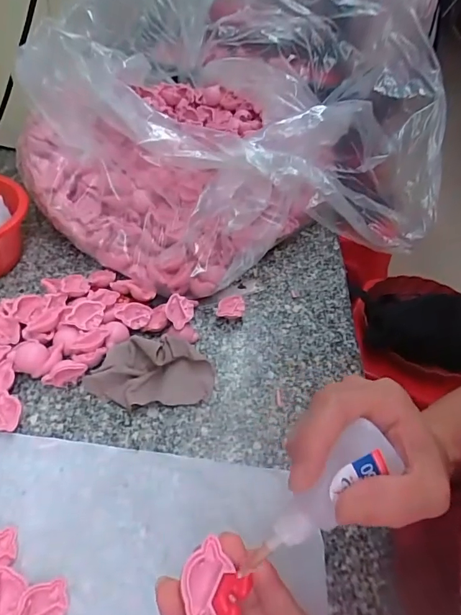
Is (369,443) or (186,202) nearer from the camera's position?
(369,443)

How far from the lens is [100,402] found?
1.263ft

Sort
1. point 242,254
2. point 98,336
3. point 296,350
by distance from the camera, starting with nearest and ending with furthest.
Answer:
1. point 98,336
2. point 296,350
3. point 242,254

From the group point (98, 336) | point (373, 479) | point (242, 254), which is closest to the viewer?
point (373, 479)

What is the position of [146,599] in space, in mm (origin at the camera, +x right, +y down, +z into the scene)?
(-57, 198, 288)

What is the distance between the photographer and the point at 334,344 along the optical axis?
0.46 meters

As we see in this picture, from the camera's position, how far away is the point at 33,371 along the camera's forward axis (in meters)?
0.38

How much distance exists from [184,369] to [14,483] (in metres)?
0.17

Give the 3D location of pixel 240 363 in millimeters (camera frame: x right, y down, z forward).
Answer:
(10, 57, 433)

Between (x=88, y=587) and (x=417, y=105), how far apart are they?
0.65m

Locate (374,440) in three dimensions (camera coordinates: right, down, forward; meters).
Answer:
(0.066, 0.061, 0.195)

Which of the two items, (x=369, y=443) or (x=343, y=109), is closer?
(x=369, y=443)

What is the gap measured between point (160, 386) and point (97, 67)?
34.7 cm

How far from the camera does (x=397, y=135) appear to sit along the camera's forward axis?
0.57 meters

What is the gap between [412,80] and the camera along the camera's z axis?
2.029ft

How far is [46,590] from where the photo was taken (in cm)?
27.8

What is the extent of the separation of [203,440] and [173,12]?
67.1cm

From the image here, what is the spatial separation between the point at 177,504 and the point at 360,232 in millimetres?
370

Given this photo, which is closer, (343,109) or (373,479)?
(373,479)

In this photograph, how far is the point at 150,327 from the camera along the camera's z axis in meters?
0.44

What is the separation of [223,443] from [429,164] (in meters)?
0.43

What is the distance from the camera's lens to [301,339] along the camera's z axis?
0.46m

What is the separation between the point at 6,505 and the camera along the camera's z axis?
1.042ft
